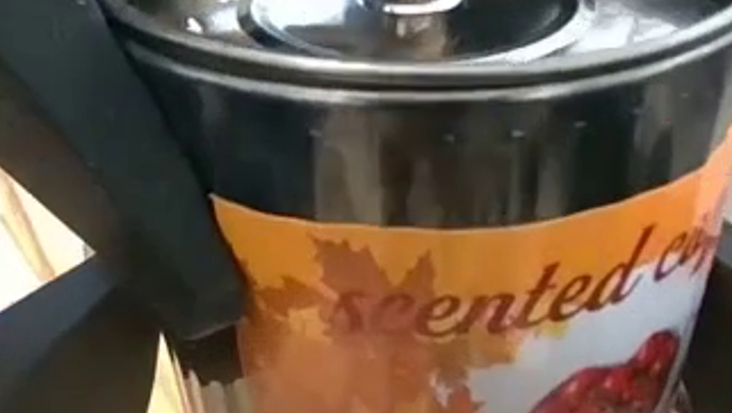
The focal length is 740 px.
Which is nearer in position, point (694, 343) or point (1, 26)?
point (1, 26)

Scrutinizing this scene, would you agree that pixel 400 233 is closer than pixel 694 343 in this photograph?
Yes

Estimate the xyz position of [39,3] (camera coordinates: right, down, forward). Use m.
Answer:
(-0.030, -0.019, 0.066)

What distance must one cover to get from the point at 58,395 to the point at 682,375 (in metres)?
0.073

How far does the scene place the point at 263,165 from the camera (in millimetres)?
66

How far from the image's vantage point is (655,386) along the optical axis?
8.5 centimetres

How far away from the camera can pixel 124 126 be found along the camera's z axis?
0.069 metres

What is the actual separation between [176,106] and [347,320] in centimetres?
2.6

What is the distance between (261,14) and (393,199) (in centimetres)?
3.2

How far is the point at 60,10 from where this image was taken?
66 mm

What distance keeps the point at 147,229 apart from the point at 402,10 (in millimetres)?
36

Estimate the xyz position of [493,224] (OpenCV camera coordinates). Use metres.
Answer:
(0.011, 0.001, 0.064)

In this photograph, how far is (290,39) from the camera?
0.250 feet

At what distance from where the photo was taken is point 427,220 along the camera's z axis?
6.4 cm

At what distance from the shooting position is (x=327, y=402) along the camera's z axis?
0.256ft

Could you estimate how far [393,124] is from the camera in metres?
0.060

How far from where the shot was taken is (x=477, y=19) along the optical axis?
0.081 metres

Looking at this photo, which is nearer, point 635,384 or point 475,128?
point 475,128

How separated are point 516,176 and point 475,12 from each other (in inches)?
1.12

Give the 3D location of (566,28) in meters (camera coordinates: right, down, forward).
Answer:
(0.022, -0.019, 0.080)

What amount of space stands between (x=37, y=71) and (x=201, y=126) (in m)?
0.016
